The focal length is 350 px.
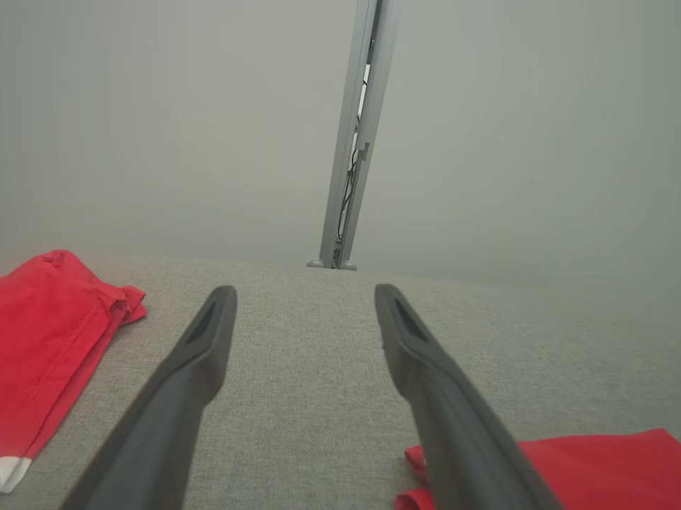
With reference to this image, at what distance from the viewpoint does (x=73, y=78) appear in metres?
0.564

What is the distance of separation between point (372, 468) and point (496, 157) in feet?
2.222

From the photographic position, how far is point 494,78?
66.7 centimetres

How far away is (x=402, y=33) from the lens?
62.1 centimetres

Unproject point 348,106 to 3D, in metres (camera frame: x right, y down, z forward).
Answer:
(0.015, -0.277, 0.655)

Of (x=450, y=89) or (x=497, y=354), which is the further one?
(x=450, y=89)

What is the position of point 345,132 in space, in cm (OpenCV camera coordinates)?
(0.9, -23.5, 67.5)

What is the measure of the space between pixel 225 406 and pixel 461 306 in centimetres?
29.5

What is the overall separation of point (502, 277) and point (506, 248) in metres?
0.075

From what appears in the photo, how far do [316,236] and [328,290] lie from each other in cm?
35.8

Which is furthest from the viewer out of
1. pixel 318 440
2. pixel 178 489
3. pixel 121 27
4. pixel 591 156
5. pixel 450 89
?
pixel 591 156

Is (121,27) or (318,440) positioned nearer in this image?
(318,440)

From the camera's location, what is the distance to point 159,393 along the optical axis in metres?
0.065

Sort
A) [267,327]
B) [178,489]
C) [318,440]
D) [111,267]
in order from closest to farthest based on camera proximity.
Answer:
[178,489], [318,440], [267,327], [111,267]

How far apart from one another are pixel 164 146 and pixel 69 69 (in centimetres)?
20.0

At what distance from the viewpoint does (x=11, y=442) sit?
17.8 centimetres

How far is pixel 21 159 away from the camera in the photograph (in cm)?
61.2

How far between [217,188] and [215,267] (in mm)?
312

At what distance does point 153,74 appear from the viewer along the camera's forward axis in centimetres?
58.2

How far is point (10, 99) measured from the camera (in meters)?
0.561

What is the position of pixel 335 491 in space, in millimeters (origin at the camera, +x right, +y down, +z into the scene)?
(-3, 135, 202)

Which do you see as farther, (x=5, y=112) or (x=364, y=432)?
(x=5, y=112)

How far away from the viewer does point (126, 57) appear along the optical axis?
563 millimetres
